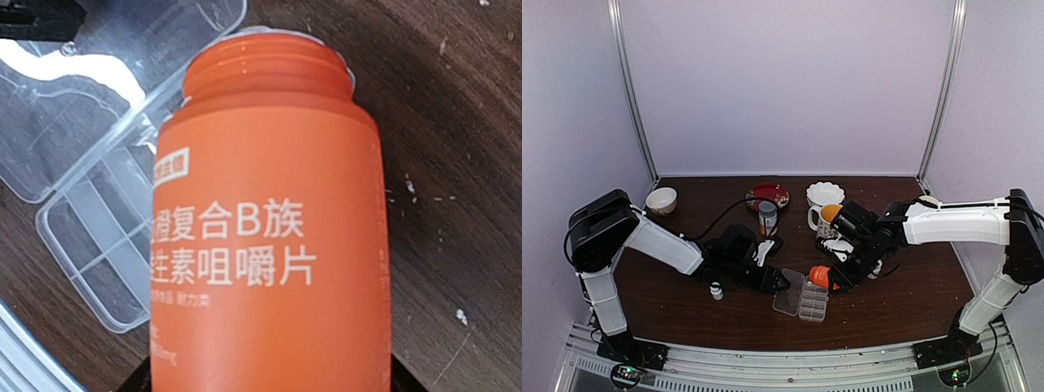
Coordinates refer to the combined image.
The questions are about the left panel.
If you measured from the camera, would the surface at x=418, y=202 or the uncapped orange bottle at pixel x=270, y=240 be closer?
The uncapped orange bottle at pixel x=270, y=240.
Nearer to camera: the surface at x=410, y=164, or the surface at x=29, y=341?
The surface at x=410, y=164.
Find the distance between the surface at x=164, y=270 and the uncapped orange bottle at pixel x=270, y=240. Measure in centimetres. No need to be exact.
2 cm.
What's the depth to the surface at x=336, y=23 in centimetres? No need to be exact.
13 cm.
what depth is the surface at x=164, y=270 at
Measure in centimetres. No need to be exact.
7 cm.
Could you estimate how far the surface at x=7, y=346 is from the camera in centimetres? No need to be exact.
20 cm.
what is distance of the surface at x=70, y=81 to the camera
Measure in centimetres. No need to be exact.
15 cm.
